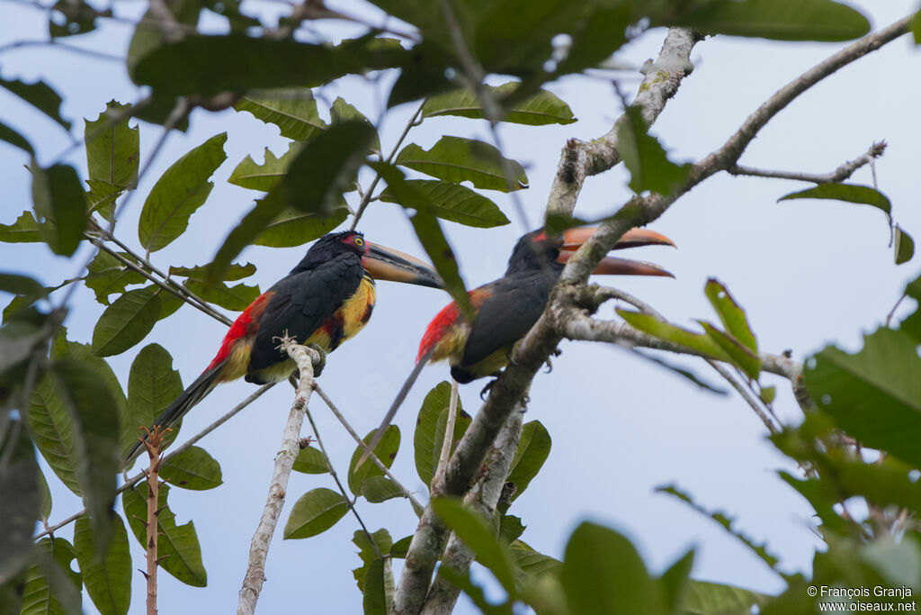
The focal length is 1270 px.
(1) How long is it, the leaf with holes at 465,163? Round it. Spell it out.
Solution: twelve centimetres
(2) Is the leaf with holes at 465,163's width bigger than 8 centimetres? Return a boolean.
Solution: false
